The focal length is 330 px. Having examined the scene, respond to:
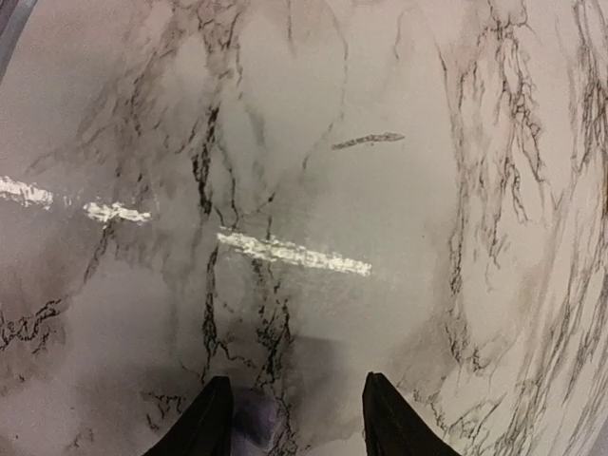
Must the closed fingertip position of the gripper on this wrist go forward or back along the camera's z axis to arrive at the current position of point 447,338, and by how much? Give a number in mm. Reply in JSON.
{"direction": "forward", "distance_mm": 31}

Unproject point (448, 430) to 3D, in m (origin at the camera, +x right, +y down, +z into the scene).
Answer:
(0.079, 0.106, 0.134)

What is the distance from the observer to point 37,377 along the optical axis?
0.075 m

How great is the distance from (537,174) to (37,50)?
0.219 metres

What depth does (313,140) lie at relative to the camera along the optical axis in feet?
0.322

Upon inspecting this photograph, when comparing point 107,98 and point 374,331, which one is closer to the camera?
point 107,98

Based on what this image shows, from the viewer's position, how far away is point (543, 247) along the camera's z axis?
0.146m

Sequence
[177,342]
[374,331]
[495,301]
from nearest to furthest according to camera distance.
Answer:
[177,342] < [374,331] < [495,301]

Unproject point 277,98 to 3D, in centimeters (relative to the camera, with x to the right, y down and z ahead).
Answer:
(-0.5, -3.8, 9.3)

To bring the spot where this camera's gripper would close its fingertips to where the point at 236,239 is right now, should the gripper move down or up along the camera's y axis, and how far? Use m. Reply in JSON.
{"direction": "up", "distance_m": 0.048}

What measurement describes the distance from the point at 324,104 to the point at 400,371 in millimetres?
103

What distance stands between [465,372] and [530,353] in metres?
0.064

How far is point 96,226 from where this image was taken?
0.080m

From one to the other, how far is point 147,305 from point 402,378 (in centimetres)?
9.9

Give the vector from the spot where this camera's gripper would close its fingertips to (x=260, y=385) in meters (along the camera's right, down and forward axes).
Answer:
(-0.013, 0.001, 0.005)

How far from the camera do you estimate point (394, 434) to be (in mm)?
65

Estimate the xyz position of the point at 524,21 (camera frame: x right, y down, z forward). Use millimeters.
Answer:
(135, -121, 134)

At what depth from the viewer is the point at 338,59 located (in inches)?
3.88

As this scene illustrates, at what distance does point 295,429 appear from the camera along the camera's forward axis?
0.344 feet

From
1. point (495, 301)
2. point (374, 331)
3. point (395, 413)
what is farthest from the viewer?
point (495, 301)

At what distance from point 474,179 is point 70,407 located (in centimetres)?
17.4

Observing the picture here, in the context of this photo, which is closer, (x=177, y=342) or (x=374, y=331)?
(x=177, y=342)

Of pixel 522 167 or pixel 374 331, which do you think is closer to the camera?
pixel 374 331

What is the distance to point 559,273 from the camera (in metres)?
0.156

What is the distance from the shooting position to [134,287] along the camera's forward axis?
8.5 centimetres

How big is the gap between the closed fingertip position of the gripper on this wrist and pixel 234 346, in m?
0.025
